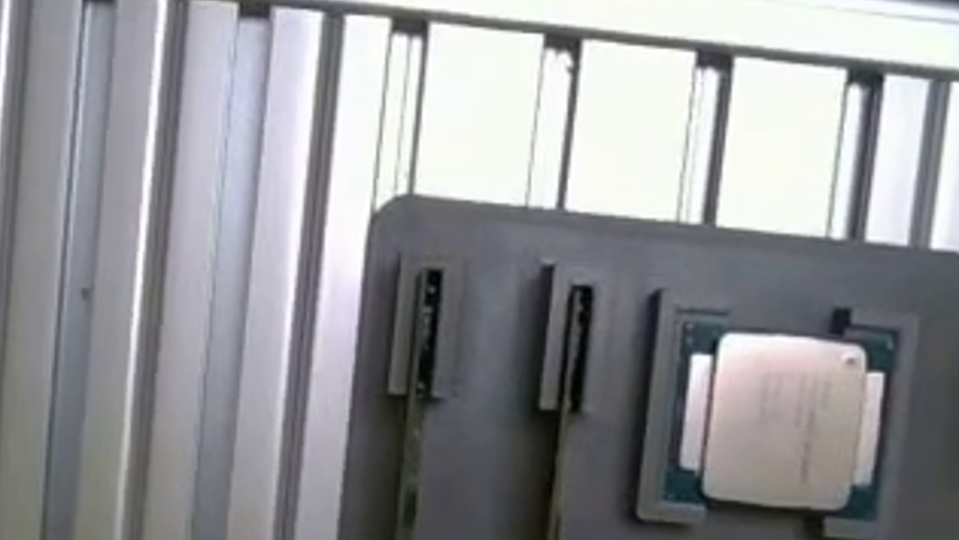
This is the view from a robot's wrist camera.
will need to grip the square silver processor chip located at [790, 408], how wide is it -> 42 mm
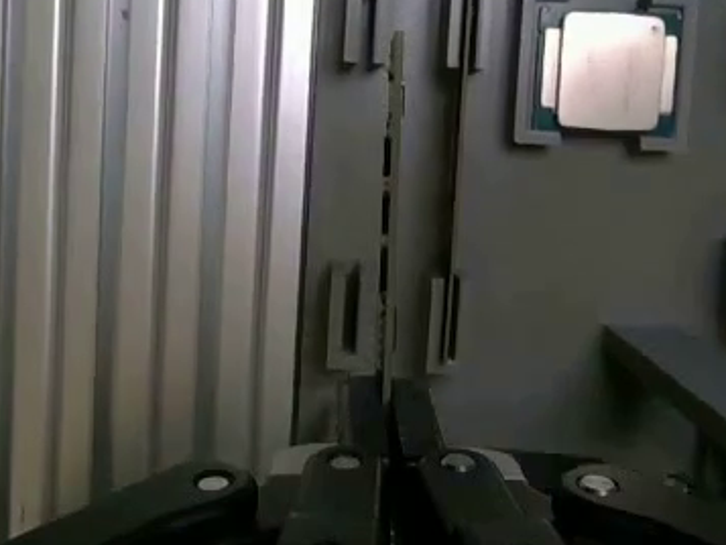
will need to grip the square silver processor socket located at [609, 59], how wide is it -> 49 mm
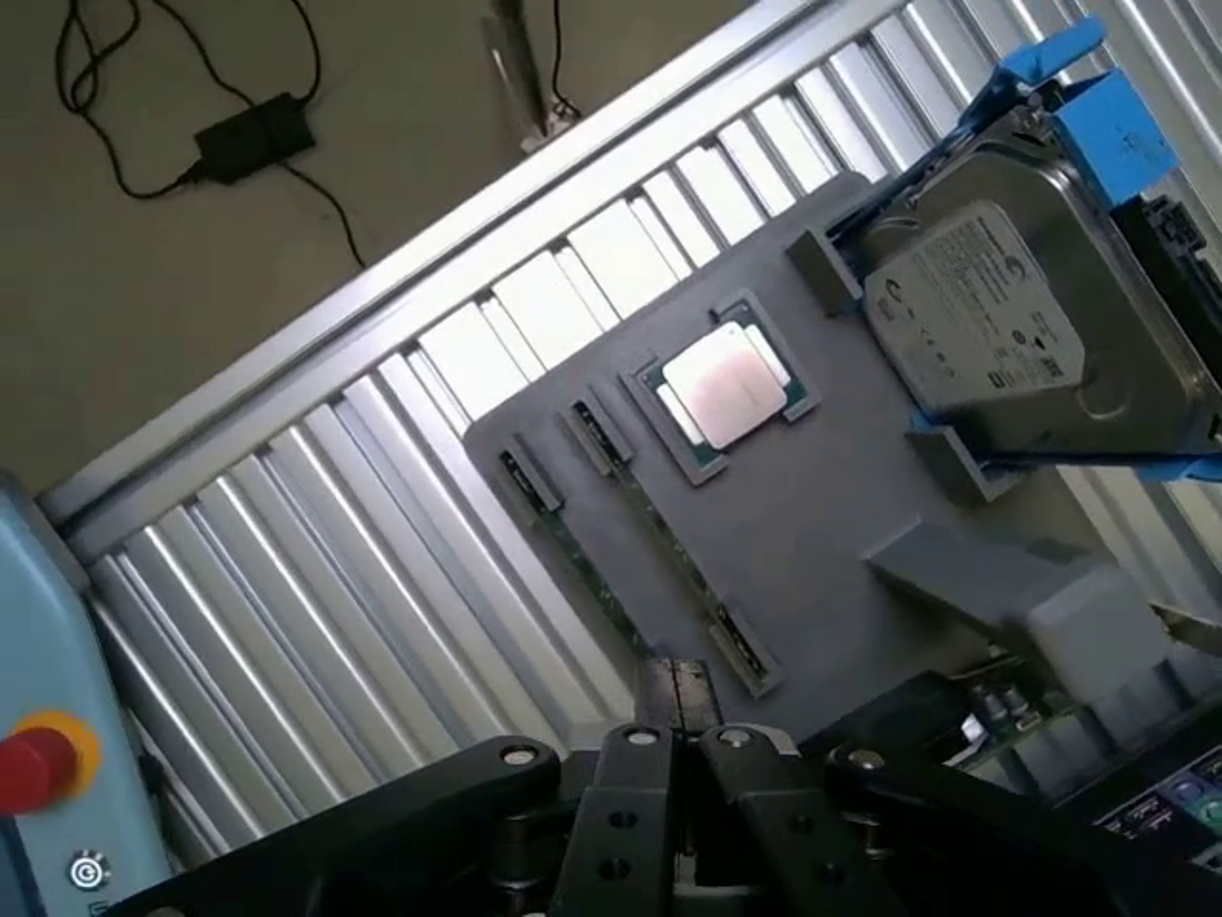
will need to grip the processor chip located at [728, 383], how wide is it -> 49 mm
